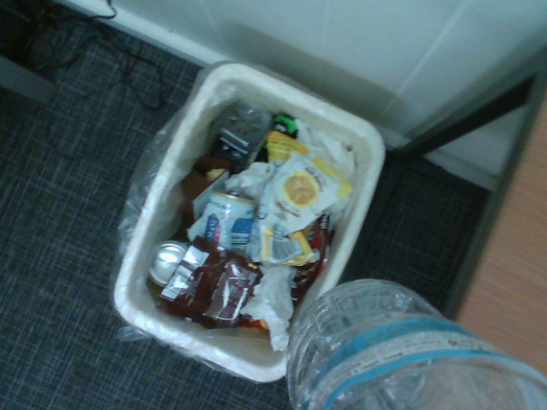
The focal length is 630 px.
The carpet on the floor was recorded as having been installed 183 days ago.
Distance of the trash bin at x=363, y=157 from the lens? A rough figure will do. Approximately 29 inches.
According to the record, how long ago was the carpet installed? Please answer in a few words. 183 days ago
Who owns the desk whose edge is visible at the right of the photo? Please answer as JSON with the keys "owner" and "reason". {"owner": null, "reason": "The photo does not show who owns the desk."}
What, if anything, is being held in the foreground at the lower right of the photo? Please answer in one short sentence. A clear plastic bottle with a blue-edged label appears in the foreground, although no gripper fingers are visible holding it.
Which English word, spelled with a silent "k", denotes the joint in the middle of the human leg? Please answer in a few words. The word "knee"
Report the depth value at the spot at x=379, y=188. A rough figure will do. Approximately 41 inches.
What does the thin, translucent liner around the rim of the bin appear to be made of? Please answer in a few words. Thin plastic film
